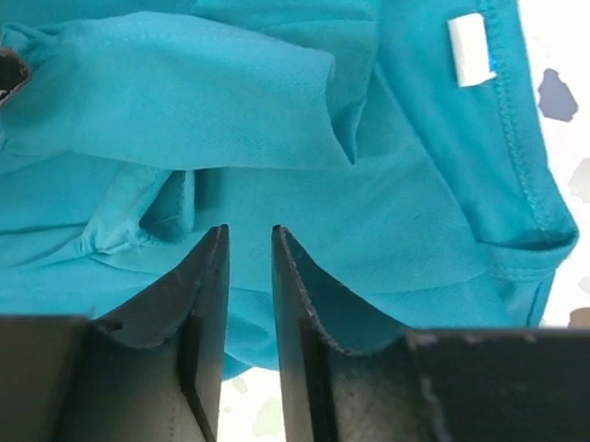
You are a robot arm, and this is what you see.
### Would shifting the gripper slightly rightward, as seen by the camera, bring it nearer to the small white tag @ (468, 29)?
yes

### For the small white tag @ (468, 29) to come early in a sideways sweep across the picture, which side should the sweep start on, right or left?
right

